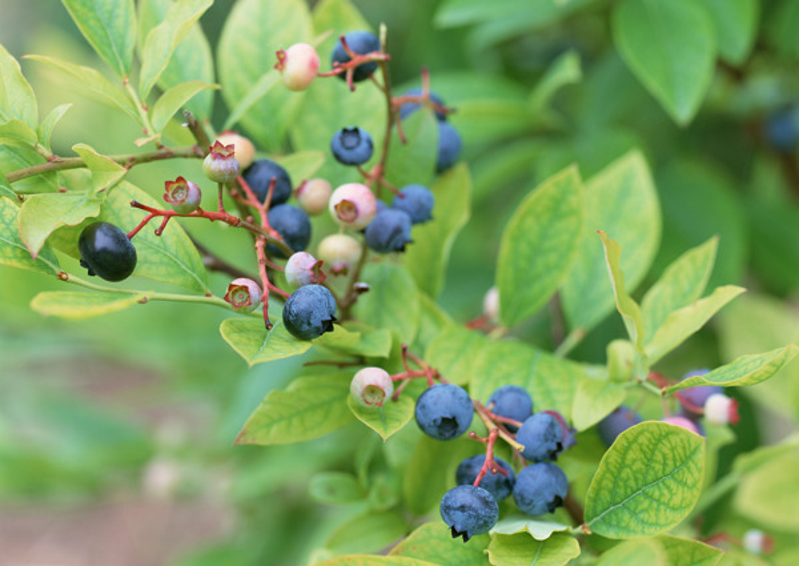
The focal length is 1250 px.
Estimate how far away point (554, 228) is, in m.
0.30
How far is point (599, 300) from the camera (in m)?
0.33
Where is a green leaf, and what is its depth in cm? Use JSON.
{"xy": [622, 223], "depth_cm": 32.5}
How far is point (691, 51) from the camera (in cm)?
39.0
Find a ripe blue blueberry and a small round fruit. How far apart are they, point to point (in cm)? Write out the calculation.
Ripe blue blueberry: at (489, 478), depth: about 25.7 cm
Small round fruit: at (107, 252), depth: about 23.9 cm
Difference in the image plane: about 8.8 cm
Depth difference = 25.7 - 23.9 = 1.8 cm
Total distance = sqrt(difference in the image plane^2 + depth difference^2) = sqrt(8.8^2 + 1.8^2) = 9.0 cm
